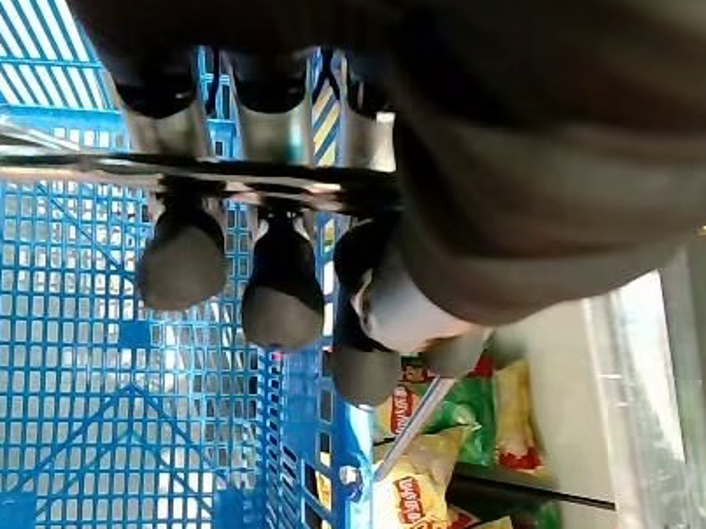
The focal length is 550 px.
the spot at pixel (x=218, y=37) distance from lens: 7.7 cm.
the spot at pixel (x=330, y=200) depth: 12.5 cm.
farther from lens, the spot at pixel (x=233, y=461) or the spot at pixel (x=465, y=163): The spot at pixel (x=233, y=461).
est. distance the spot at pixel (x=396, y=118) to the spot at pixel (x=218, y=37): 2.6 cm.
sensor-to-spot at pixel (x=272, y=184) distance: 11.8 cm.
